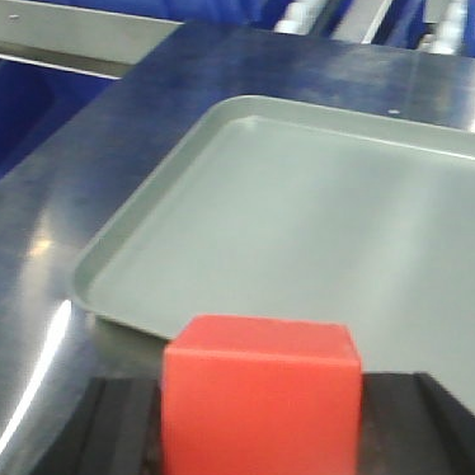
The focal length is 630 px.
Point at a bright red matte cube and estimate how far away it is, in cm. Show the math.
Pixel: (260, 428)
Opposite edges: (161, 424), (359, 440)
Size in pixels = sqrt((359 - 161)^2 + (440 - 424)^2) = 199 px
Real size: about 3.2 cm
Depth = focal length * real size / size in pixels = 630 * 3.2 / 199 = 10.1 cm
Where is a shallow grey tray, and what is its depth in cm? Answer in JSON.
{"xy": [410, 245], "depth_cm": 38.5}
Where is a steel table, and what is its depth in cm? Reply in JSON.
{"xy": [5, 309], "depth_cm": 38.3}
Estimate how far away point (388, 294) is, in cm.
36.0
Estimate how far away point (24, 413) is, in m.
0.330
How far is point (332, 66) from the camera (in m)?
0.552
